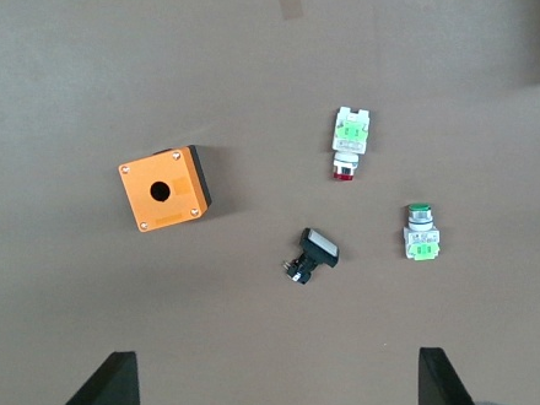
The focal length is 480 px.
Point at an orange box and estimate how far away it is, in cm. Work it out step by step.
Pixel: (165, 182)
Edge pixels: (129, 201), (203, 177)
Size in the image = √((203 - 129)² + (201 - 177)²) = 78 px
Physical size ≈ 8.2 cm
Distance from the camera = focal length × physical size / size in the image = 480 × 8.2 / 78 = 50.5 cm
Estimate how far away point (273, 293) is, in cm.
59.9
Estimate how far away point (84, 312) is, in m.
0.599
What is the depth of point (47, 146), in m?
0.562
